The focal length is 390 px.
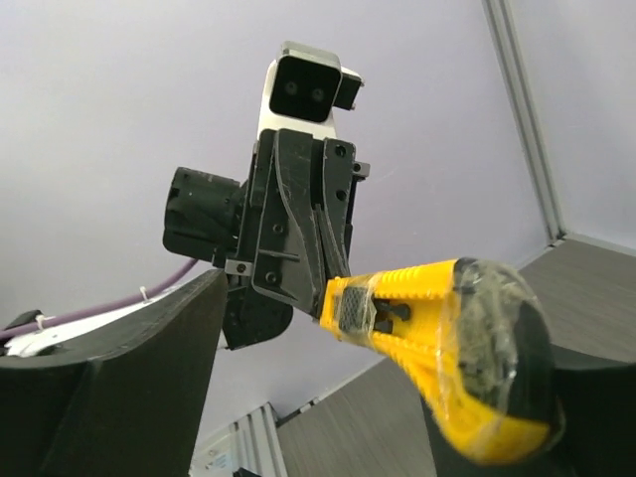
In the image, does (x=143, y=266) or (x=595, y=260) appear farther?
(x=595, y=260)

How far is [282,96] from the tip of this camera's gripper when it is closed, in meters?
0.156

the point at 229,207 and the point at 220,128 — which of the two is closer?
the point at 229,207

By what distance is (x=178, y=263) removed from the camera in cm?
66.8

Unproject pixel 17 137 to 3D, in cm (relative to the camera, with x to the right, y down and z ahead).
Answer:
(-43.7, -14.5, 55.7)

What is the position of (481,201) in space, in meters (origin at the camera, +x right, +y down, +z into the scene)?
(0.332, -0.076, 0.796)

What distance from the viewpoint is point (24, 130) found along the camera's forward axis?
557mm

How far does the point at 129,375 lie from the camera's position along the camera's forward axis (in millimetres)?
77

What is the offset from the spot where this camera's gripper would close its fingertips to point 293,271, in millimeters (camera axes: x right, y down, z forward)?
(-11, 0, 54)

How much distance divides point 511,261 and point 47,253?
88.8 centimetres

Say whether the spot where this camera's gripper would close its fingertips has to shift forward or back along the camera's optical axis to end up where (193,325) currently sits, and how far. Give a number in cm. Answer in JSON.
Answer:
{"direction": "back", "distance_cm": 3.4}

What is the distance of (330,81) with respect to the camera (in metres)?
0.251

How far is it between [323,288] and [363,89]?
0.580m

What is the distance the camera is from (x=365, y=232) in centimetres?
74.0

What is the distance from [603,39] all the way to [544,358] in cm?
71.4

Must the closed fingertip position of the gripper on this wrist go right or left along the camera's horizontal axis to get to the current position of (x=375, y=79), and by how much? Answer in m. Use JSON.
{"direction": "right", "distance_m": 0.100}

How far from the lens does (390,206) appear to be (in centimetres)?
74.2

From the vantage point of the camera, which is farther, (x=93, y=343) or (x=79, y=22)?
(x=79, y=22)

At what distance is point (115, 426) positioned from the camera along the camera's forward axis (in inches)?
2.85

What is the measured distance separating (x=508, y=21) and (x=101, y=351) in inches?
32.80

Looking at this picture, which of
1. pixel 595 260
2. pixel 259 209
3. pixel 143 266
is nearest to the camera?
pixel 259 209

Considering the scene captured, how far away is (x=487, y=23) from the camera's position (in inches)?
27.75

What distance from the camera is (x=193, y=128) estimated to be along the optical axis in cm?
61.7

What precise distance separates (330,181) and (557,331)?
1.869 ft

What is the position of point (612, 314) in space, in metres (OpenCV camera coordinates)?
(0.456, 0.119, 0.599)

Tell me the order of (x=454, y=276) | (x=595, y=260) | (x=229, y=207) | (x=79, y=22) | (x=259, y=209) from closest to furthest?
(x=454, y=276) → (x=259, y=209) → (x=229, y=207) → (x=79, y=22) → (x=595, y=260)

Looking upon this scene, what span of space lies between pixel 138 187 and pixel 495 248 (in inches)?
27.92
